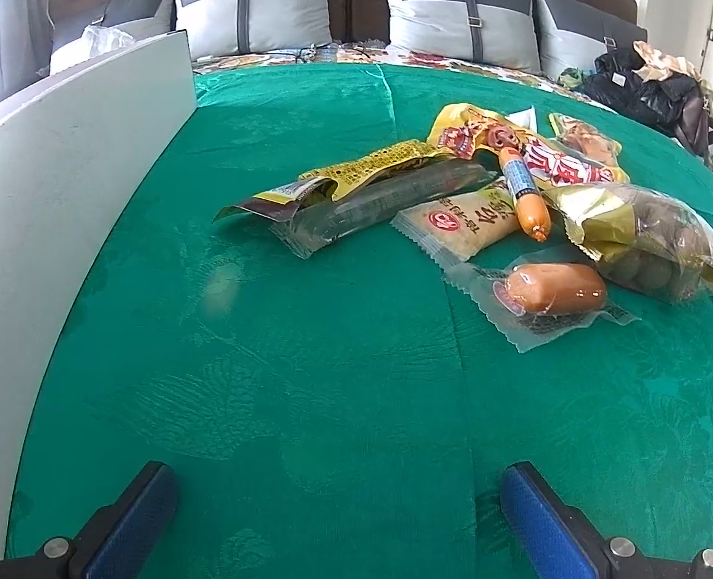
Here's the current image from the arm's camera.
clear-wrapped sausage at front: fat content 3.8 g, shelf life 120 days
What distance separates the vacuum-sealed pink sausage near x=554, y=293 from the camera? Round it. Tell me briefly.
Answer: 5 in, roughly.
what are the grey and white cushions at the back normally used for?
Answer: They're normally used to lean on or rest against for comfort.
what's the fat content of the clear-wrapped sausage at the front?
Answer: The fat content of that sausage is 3.8 g.
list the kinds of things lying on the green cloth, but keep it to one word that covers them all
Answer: Snacks
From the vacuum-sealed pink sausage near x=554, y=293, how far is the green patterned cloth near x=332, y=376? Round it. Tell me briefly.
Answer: Around 4 in, point to point.
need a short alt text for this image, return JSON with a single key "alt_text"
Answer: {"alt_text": "Packaged snacks and sausages on a green patterned cloth, with gripper fingers at the bottom and cushions in the background"}
